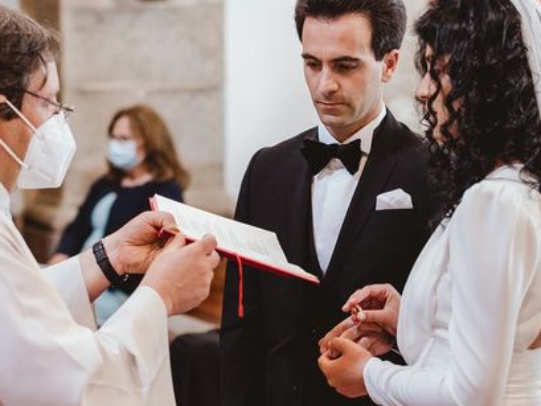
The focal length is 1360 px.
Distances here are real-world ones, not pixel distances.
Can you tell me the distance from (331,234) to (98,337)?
2.60 ft

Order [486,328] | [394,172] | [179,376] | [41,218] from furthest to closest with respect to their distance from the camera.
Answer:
[41,218] > [179,376] > [394,172] > [486,328]

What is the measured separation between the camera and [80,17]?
661 centimetres

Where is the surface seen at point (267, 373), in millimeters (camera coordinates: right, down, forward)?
(-5, 338, 2682)

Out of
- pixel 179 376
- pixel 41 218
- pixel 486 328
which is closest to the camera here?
pixel 486 328

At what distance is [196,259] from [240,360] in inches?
24.0

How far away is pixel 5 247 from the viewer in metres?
1.91

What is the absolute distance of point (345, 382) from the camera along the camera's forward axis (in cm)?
238

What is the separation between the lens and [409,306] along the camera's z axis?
2299mm

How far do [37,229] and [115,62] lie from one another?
912mm

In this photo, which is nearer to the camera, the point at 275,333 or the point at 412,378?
the point at 412,378

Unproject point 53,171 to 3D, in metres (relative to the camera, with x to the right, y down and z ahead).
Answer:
(-0.35, -0.05, 2.19)

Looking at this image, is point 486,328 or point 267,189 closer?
point 486,328

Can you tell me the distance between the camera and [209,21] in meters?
6.89

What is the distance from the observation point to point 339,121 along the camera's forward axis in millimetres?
2653

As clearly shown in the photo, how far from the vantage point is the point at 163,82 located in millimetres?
6836

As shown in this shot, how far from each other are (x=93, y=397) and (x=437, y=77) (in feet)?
2.58

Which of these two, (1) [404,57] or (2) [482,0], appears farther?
(1) [404,57]

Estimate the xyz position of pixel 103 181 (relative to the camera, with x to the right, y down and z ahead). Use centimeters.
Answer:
(-69, -9, 561)

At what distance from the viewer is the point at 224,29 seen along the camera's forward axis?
7.02 m

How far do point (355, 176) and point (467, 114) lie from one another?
1.62ft

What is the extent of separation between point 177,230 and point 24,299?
40 cm

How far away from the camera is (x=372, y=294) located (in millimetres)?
2472
